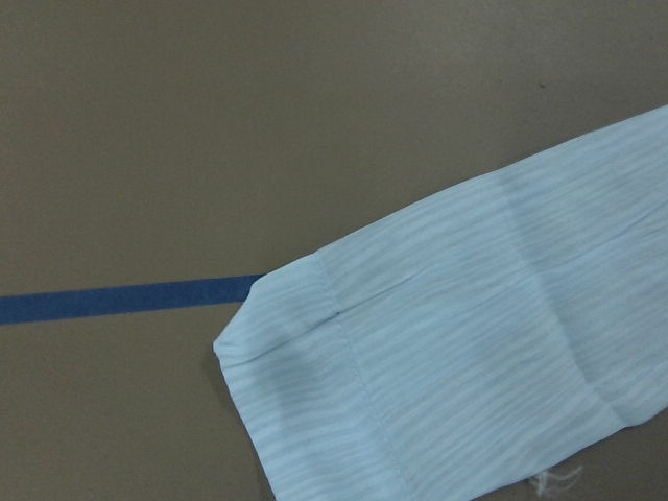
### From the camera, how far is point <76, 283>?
Estimated at 17.5 centimetres.

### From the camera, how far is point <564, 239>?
Estimated at 21.2 centimetres.

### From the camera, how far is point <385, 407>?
Estimated at 18.9 centimetres.

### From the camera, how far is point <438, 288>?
Estimated at 19.9 centimetres.

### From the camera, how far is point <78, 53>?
Estimated at 18.3 centimetres.

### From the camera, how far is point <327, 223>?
Estimated at 19.5 centimetres.

